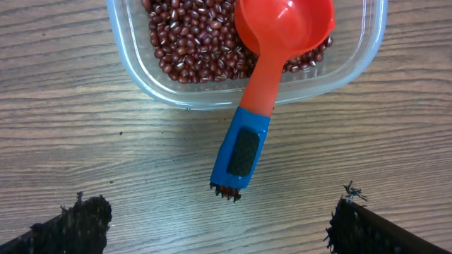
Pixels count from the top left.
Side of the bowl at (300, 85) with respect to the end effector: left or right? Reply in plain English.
To center on the bowl, the arm must translate right.
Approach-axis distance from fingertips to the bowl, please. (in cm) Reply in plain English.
For the fingertips to be even with the bowl, the arm must advance 7.1cm.
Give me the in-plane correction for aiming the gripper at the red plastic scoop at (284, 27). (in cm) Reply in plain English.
To line the gripper up with the red plastic scoop at (284, 27), it should move 3.7cm right and 6.8cm up.
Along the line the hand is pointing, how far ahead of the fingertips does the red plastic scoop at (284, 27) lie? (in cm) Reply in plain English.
Looking down the gripper's axis, the fingertips are behind the red plastic scoop at (284, 27) by 8.2cm.
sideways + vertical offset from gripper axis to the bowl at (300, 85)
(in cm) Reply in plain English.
The sideways and vertical offset from the gripper's axis to the bowl at (300, 85) is 4.8cm right and 3.4cm up.
